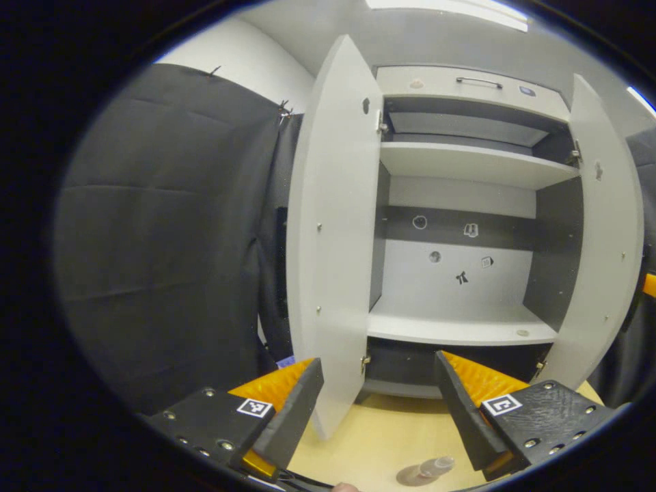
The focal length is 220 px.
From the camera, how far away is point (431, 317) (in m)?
0.500

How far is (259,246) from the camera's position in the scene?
1023 mm

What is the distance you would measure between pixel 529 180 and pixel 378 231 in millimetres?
480

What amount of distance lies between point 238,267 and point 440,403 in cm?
99.4

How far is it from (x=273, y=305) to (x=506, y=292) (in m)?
0.984

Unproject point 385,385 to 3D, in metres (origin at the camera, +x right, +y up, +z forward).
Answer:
(0.135, -0.434, 0.467)

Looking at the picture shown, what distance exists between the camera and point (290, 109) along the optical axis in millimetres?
1121

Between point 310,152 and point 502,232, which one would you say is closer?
point 310,152

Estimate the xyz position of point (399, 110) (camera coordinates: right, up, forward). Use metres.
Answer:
(0.164, 0.407, 0.446)

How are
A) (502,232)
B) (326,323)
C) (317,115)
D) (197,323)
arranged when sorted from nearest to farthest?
(317,115)
(326,323)
(502,232)
(197,323)

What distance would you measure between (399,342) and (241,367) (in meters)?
0.773

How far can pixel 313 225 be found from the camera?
21.5 centimetres

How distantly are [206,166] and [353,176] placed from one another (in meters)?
0.782

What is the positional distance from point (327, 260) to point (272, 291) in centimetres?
83.3

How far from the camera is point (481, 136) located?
1.537 feet

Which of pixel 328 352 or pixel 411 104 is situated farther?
pixel 411 104

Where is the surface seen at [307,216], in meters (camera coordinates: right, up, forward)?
(-0.020, 0.032, 0.204)

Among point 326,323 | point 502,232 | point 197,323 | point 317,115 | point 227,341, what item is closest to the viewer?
point 317,115

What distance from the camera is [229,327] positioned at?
86.0cm

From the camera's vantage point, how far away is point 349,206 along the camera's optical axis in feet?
0.976

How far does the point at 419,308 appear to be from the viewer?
56.7cm

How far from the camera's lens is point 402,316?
20.45 inches

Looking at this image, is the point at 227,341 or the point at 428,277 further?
the point at 227,341
